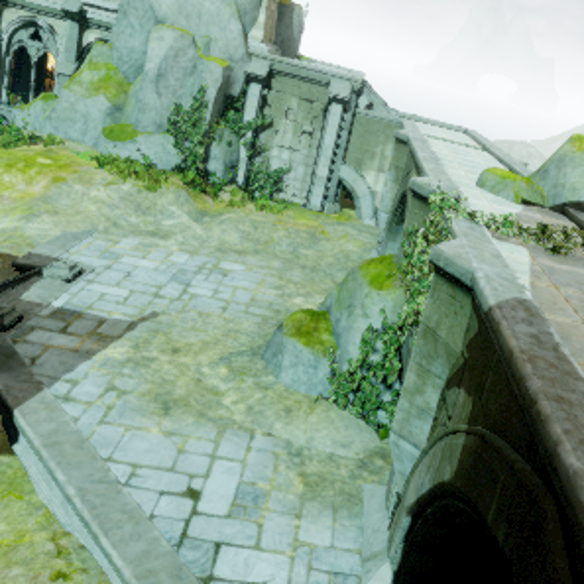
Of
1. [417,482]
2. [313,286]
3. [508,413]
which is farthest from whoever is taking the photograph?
[313,286]

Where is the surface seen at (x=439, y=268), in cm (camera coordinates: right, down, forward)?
(212, -35, 873)

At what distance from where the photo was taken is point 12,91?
1399 inches

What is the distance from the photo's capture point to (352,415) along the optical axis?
13378 mm

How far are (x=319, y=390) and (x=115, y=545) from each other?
524 centimetres

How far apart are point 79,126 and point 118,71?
2.73 metres

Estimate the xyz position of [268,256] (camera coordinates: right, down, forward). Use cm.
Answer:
(-65, -130, 2206)

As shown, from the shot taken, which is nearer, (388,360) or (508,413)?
(508,413)

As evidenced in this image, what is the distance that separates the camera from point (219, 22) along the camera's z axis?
2506 centimetres

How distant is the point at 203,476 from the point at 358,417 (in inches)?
137

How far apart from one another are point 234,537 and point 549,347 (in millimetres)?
6215

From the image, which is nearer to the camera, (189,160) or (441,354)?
(441,354)

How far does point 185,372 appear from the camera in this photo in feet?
47.1

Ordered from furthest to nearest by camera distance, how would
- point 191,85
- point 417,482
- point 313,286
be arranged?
point 191,85
point 313,286
point 417,482

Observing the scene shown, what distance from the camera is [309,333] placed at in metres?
13.9

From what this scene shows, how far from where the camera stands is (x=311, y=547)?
1026 centimetres

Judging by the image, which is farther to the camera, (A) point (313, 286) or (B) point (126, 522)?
(A) point (313, 286)

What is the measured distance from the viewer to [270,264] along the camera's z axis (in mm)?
21390

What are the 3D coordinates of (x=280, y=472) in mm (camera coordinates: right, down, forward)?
(-97, 3156, 11800)

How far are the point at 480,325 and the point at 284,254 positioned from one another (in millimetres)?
15200

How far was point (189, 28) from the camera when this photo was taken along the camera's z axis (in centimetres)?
2502

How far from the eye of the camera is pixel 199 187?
25.5 metres

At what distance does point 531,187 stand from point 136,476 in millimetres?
10725
